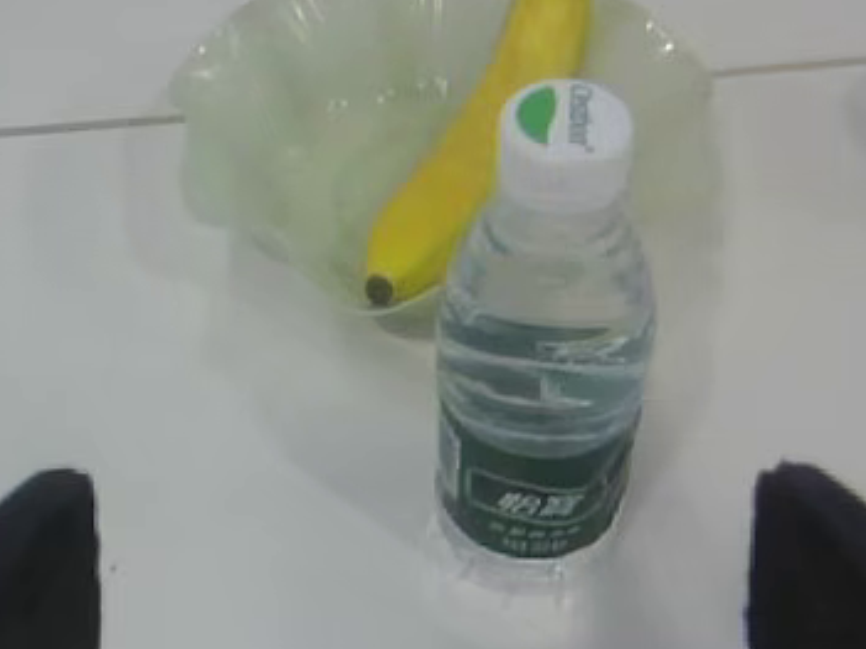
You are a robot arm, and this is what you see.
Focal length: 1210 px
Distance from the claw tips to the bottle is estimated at 0.186 meters.
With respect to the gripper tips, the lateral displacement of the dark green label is 0.033 meters right.
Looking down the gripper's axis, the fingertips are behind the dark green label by 0.195 meters.
